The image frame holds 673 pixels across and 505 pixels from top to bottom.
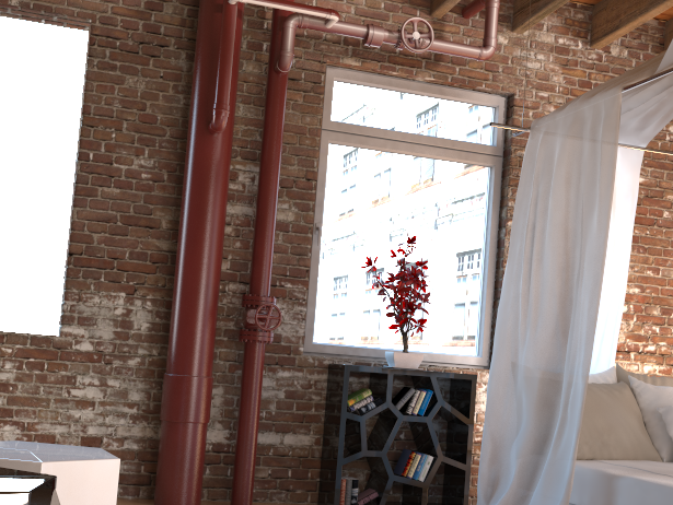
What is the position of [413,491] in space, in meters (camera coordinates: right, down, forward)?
(0.47, 1.43, 5.73)

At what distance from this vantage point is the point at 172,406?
17.1ft

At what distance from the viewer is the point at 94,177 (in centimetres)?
546

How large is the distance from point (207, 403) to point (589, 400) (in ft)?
6.68

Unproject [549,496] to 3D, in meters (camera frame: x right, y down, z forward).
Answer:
(0.92, 1.05, 4.12)

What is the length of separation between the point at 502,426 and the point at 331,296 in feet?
5.33

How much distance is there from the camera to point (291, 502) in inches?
223

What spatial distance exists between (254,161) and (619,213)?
211 centimetres

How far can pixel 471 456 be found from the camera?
5.73 meters

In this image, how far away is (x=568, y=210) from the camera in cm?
443

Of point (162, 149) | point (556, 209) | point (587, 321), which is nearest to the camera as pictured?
point (587, 321)

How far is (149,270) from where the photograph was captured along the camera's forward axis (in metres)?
5.51

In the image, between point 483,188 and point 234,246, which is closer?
point 234,246

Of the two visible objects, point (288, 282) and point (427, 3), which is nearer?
point (288, 282)

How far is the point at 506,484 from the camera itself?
4560mm

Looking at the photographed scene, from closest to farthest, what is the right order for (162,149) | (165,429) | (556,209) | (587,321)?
(587,321) < (556,209) < (165,429) < (162,149)

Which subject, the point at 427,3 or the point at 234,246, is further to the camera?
the point at 427,3

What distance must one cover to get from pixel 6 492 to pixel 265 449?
3.50 m

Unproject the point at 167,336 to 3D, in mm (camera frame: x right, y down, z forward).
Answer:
(-965, 481, 5508)

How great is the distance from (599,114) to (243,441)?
2581 millimetres

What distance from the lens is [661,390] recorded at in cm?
479

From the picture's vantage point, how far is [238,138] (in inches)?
226

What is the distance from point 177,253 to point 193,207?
0.89 feet
